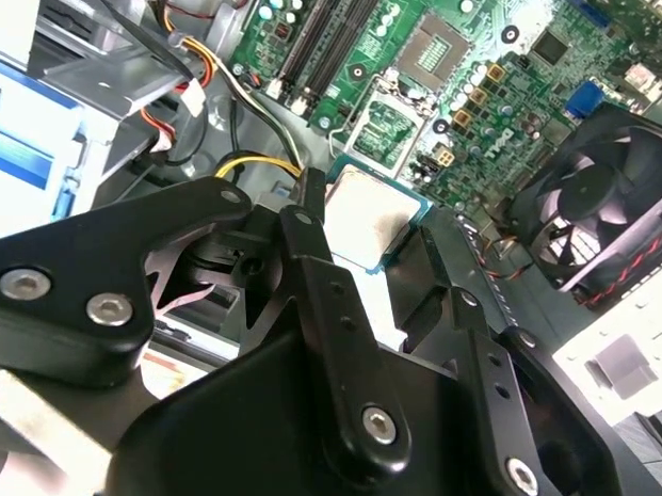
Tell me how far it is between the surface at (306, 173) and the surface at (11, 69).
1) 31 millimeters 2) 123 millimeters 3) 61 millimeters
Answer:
2
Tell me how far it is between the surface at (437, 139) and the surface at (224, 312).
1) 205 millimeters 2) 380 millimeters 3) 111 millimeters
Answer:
1
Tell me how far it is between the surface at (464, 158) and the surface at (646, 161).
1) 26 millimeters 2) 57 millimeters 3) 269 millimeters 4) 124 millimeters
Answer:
4
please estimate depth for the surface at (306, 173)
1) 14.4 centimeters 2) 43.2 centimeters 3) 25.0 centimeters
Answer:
1
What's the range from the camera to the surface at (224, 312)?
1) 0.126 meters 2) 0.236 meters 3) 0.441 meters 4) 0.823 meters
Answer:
2
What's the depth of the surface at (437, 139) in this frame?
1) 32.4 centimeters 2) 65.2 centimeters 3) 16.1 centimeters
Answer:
1
